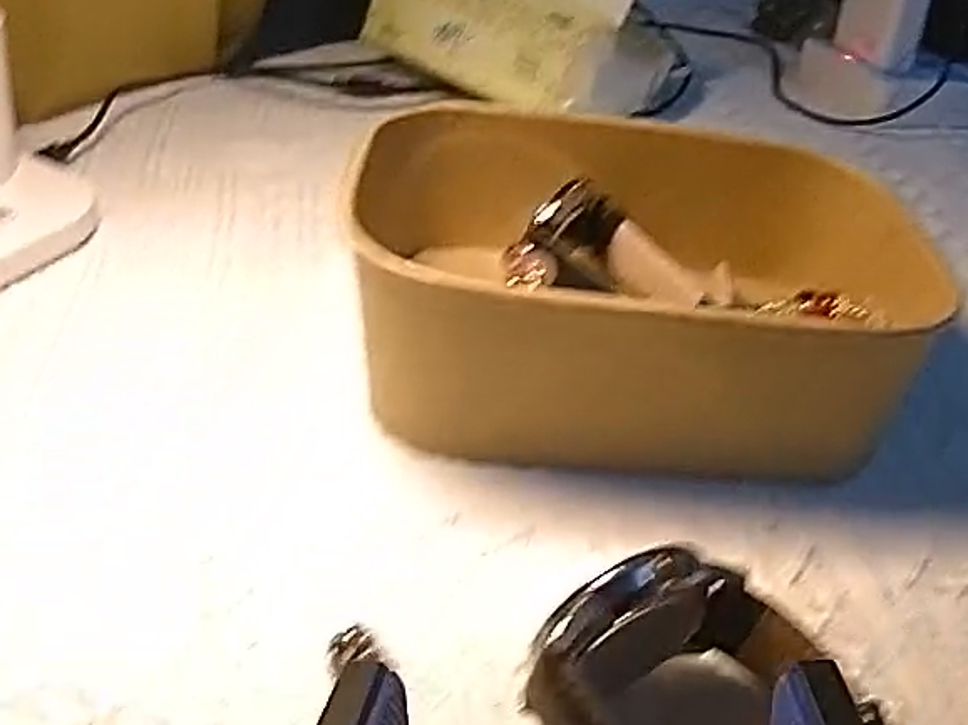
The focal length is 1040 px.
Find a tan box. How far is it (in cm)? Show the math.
Position in the image: (476, 367)
Edges: (356, 270), (938, 330)
Apparent size = sqrt((938 - 356)^2 + (330 - 270)^2) = 585 px
Real size: about 14.1 cm
Depth = focal length * real size / apparent size = 1040 * 14.1 / 585 = 25.1 cm
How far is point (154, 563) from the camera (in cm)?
21.7
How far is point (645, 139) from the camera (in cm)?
32.4
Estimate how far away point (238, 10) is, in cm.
45.8
